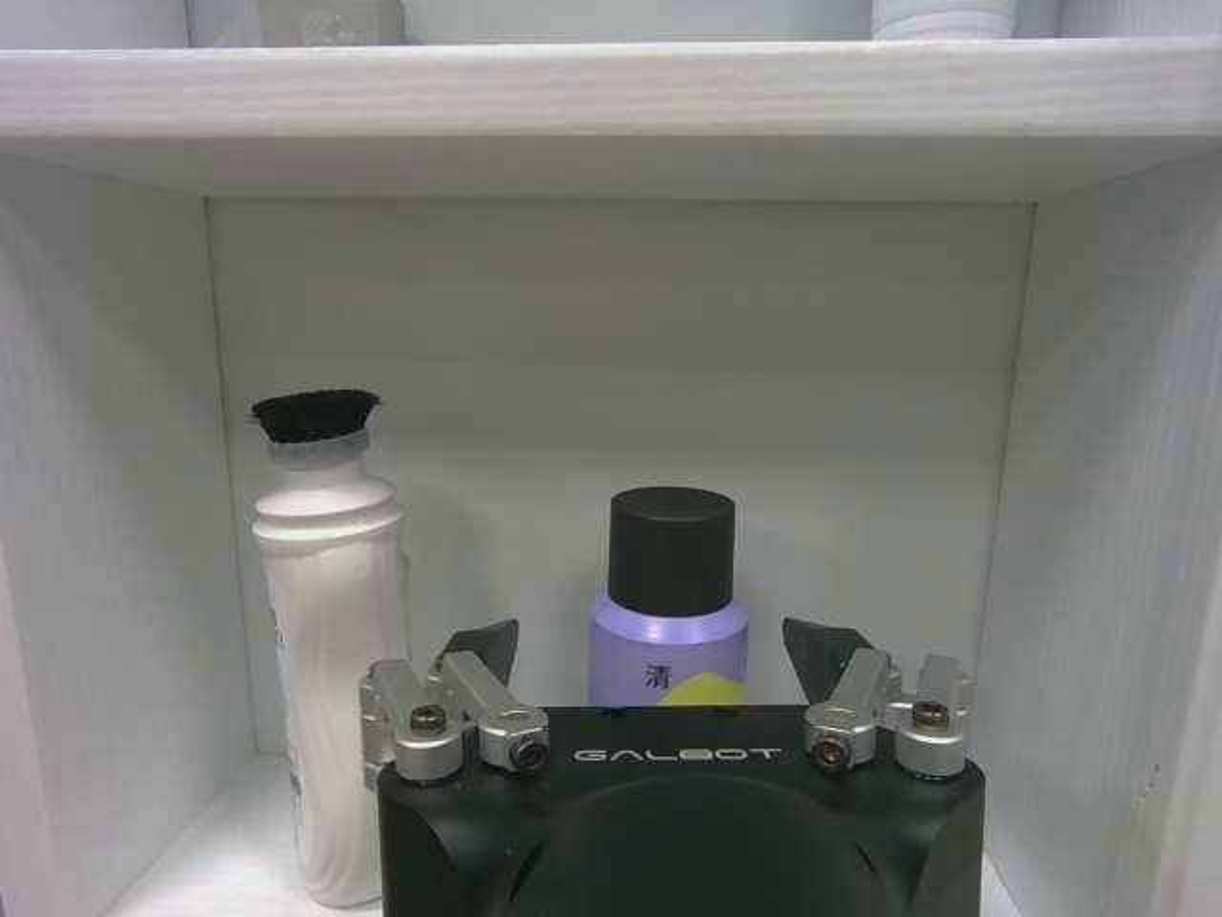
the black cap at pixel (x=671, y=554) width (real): 3.2 centimeters
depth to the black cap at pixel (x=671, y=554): 18.9 centimeters
